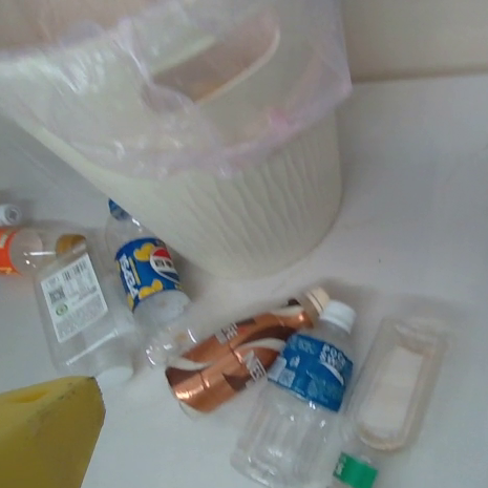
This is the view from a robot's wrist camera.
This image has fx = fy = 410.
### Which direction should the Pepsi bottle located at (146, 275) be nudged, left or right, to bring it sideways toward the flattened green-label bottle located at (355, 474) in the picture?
right

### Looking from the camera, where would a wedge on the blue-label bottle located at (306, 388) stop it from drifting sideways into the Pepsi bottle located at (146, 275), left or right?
left

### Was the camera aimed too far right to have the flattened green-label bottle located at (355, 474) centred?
no

